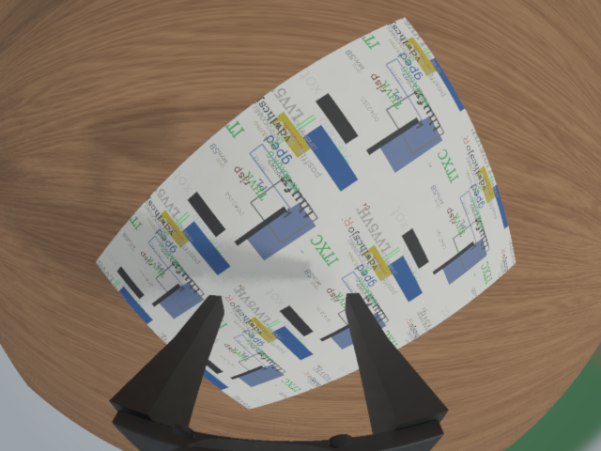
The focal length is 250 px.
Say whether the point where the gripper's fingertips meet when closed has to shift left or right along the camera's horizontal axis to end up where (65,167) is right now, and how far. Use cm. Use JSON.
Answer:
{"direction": "left", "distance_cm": 18.8}

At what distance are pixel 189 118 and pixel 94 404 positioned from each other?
0.521m

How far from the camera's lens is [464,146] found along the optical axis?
0.131 metres

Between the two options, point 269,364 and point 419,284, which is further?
point 269,364

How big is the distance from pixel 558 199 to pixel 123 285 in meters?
0.395

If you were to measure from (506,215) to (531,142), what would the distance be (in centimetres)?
6.5

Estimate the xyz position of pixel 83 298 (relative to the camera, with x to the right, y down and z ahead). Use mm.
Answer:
(-220, 74, 174)

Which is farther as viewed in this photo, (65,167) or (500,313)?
(500,313)

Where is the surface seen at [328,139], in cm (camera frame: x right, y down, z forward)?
(1.6, -4.9, 13.3)

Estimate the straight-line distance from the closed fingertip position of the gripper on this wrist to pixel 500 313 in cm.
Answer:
21.2

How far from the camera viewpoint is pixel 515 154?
0.428 ft

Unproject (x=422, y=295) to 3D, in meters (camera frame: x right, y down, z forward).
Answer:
(0.090, 0.052, 0.163)

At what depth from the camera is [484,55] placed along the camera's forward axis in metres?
0.110

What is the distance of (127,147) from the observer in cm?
13.4

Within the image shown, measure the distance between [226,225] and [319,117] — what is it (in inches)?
3.36

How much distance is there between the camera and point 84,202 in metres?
0.145

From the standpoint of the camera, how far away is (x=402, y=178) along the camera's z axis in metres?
0.139

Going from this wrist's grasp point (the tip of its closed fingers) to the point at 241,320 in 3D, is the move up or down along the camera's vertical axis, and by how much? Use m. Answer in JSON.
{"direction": "down", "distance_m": 0.029}

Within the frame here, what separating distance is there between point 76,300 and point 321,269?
10.03 inches

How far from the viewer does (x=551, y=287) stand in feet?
0.545

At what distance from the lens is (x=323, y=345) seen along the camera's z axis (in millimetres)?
177

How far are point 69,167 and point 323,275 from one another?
0.221m

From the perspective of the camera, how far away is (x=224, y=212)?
14.7cm

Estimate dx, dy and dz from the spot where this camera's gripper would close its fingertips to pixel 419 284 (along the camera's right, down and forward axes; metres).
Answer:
(0.094, 0.001, 0.036)

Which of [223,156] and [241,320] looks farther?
[241,320]
